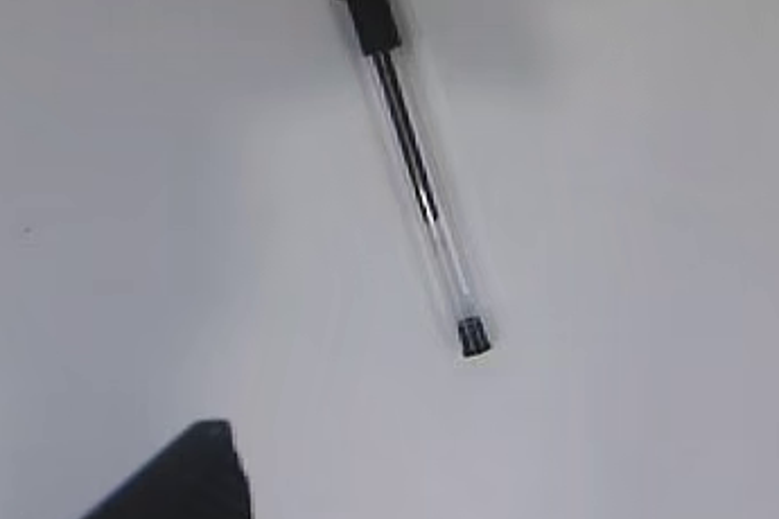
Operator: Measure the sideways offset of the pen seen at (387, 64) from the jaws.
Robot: About 1.2 inches left.
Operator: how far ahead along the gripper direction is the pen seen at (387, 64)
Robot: 7.0 inches.
